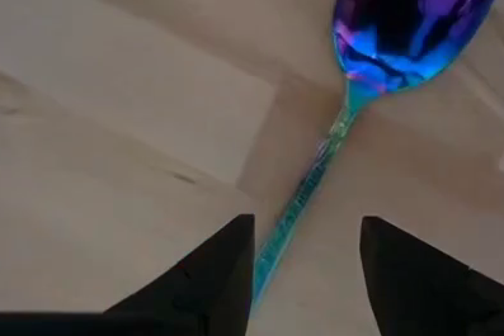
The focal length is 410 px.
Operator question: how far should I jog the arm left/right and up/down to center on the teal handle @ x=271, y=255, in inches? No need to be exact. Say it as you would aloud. Left one inch / down one inch
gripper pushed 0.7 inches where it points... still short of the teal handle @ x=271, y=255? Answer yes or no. Yes
